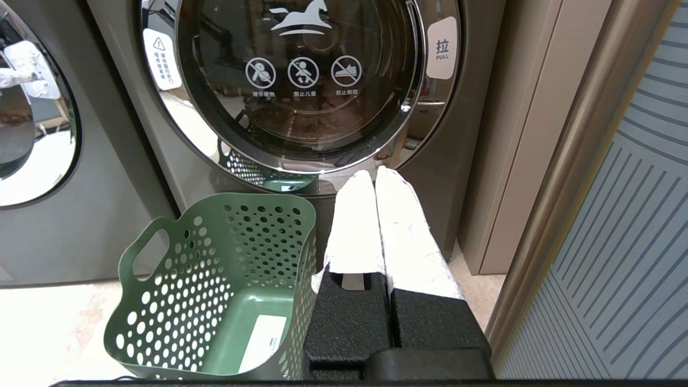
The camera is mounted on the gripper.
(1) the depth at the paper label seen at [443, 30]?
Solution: I'd say 22.2 in.
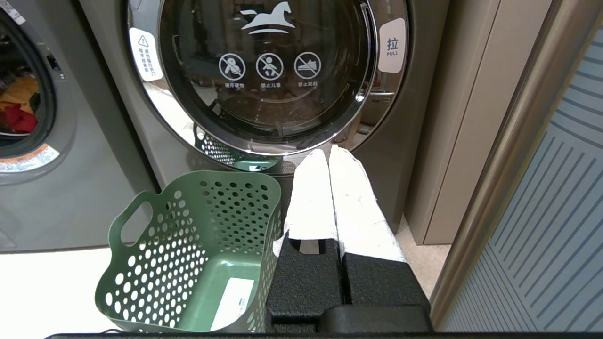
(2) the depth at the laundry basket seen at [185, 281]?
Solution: I'd say 30.8 in.
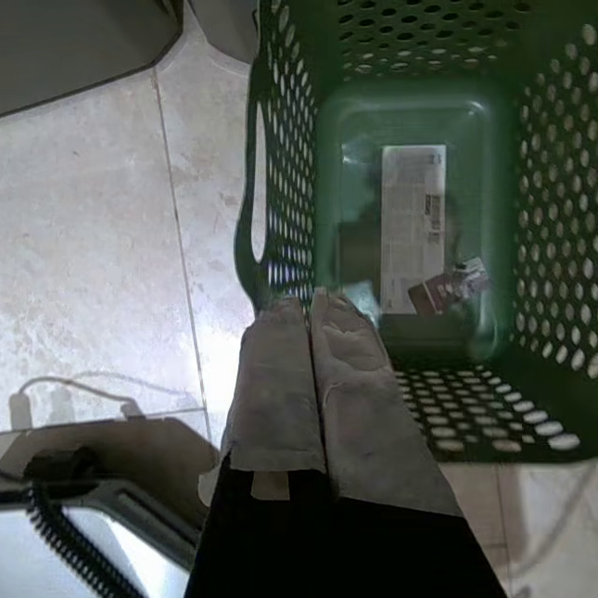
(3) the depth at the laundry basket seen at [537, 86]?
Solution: I'd say 21.9 in.
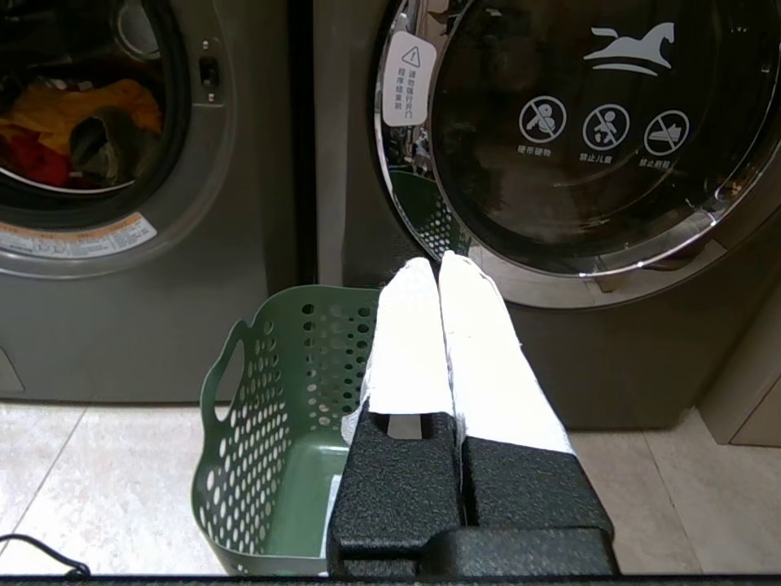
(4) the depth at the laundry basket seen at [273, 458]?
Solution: I'd say 30.5 in.
